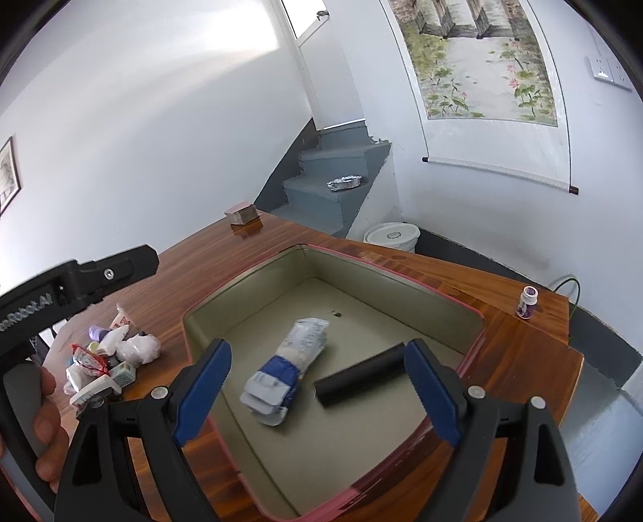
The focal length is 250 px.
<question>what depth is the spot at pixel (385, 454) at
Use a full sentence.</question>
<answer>The z-distance from the camera to the spot at pixel (385, 454) is 5.1 inches.</answer>
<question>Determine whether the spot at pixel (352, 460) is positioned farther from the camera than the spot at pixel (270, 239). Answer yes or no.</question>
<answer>no</answer>
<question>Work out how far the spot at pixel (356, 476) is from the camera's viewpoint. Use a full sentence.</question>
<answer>From the lens, the spot at pixel (356, 476) is about 4.8 inches away.</answer>
